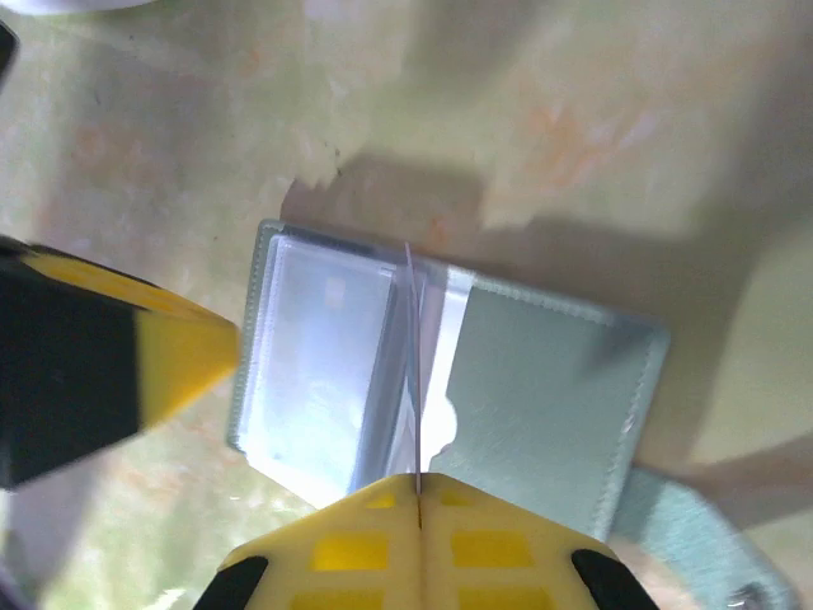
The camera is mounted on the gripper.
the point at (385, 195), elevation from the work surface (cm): 0.0
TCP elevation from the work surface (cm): 7.3
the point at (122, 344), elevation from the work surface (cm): 8.1
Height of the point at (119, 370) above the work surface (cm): 8.1
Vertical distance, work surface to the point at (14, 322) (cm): 10.1
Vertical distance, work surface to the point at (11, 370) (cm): 10.1
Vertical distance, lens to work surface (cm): 15.1
